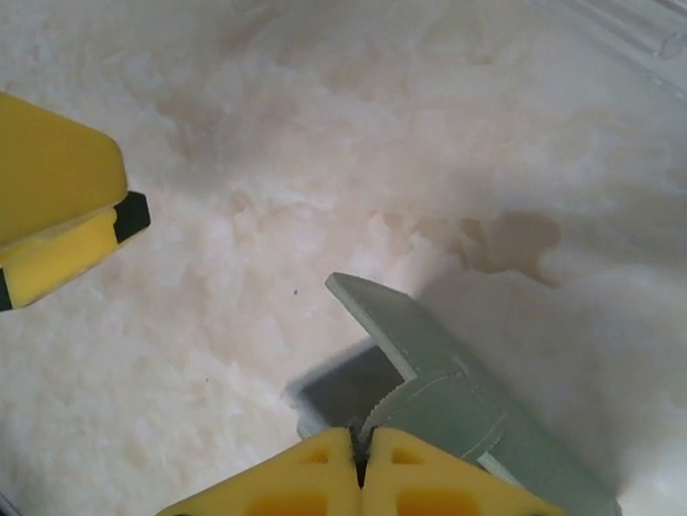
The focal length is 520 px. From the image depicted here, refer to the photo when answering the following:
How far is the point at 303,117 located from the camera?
264mm

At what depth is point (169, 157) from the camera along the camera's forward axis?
1.046 ft

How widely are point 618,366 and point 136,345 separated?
0.267 meters

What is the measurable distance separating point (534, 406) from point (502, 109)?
0.380ft

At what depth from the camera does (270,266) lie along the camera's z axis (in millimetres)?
269

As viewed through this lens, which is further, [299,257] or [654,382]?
[299,257]

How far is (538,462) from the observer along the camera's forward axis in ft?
0.504

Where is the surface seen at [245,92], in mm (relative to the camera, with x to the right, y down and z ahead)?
(-54, -91, 288)

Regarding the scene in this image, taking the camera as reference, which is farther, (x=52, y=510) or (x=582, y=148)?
(x=52, y=510)

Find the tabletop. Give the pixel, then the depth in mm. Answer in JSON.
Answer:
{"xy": [267, 136], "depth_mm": 276}

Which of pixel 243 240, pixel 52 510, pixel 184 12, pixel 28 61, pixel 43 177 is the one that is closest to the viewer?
pixel 43 177

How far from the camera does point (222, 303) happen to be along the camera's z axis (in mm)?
286

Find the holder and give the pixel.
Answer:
[453, 402]

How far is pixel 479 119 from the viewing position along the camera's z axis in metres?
0.213

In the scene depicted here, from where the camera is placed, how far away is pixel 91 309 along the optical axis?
0.352 metres

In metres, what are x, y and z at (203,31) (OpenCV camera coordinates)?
(-0.082, -0.134, 0.310)

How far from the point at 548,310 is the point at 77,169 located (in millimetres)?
160

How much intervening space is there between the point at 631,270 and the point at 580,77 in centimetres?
7.4

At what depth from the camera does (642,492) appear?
0.553ft
